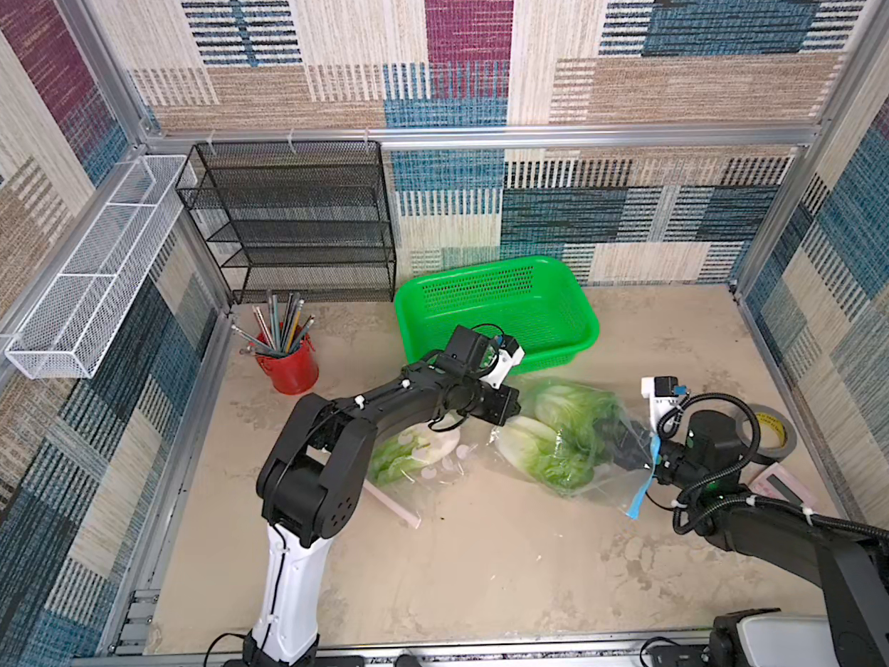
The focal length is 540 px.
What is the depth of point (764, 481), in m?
0.92
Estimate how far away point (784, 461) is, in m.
0.96
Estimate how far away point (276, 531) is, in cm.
57.2
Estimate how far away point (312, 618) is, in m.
0.65
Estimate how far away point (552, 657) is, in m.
0.78
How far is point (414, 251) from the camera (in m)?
1.18
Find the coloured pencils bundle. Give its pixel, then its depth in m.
(290, 333), 1.024 m
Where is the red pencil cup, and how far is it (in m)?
(295, 373), 1.060 m
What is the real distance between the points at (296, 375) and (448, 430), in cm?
36.8
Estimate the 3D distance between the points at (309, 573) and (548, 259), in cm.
80.3
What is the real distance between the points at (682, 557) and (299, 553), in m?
0.61
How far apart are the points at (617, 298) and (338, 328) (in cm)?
62.3
